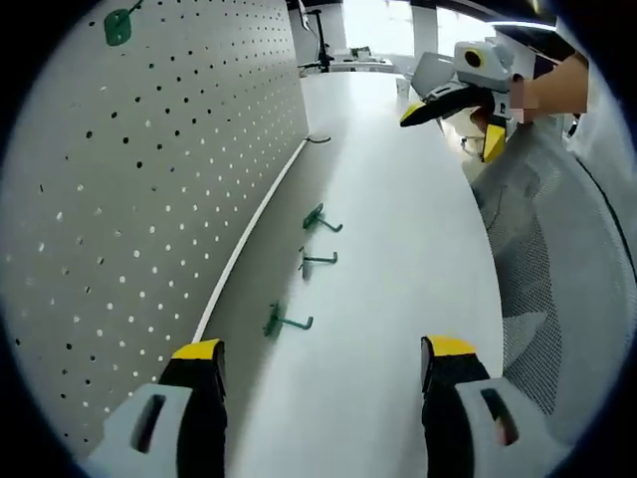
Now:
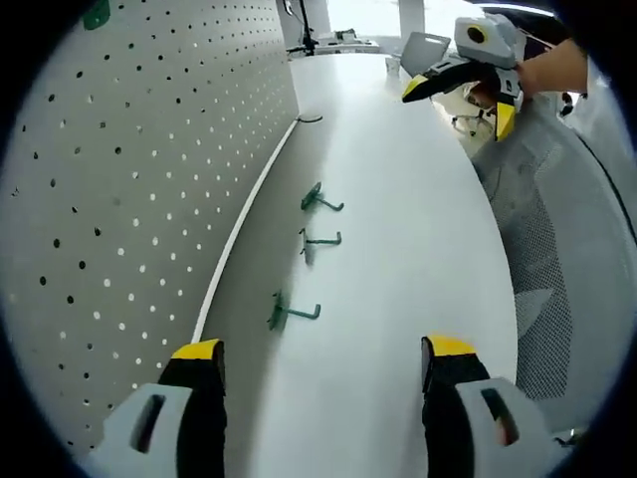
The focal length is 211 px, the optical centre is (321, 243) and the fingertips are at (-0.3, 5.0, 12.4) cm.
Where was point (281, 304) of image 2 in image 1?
[278, 314]
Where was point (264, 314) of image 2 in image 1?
[260, 321]
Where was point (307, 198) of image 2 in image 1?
[308, 218]
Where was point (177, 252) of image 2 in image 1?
[187, 259]
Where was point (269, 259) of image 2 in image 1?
[269, 273]
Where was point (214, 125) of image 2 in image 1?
[226, 145]
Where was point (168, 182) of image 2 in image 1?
[182, 196]
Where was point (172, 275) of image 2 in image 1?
[180, 278]
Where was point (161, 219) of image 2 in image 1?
[174, 228]
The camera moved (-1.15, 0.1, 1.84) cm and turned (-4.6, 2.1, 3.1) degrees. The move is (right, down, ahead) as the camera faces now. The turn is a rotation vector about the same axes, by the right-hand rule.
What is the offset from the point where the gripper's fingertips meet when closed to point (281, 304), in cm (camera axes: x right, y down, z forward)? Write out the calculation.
Match in image 1: (278, 314)
Lens distortion: small
Corrected for the turn = (278, 314) rotated by (4.6, -2.1, -3.1) degrees = (274, 298)
Parallax in x = 274 - 281 = -7 px, too small to triangulate
Depth by eye: about 20.2 cm
Right of the camera: about -4.0 cm
Down from the camera: about 6.1 cm
Offset = (right, down, depth) - fingertips = (-4.0, 6.1, 20.2) - (-0.3, 5.0, 12.4) = (-3.7, 1.1, 7.8) cm
Is that point where the fingertips would close? no
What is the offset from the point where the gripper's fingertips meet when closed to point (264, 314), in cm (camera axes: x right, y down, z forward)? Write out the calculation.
Match in image 1: (260, 321)
Lens distortion: small
Corrected for the turn = (260, 321) rotated by (4.6, -2.1, -3.1) degrees = (257, 306)
Parallax in y = 306 - 314 = -8 px, too small to triangulate
Depth by eye: about 19.8 cm
Right of the camera: about -5.7 cm
Down from the camera: about 7.1 cm
Offset = (right, down, depth) - fingertips = (-5.7, 7.1, 19.8) - (-0.3, 5.0, 12.4) = (-5.4, 2.1, 7.4) cm
Is that point where the fingertips would close? no
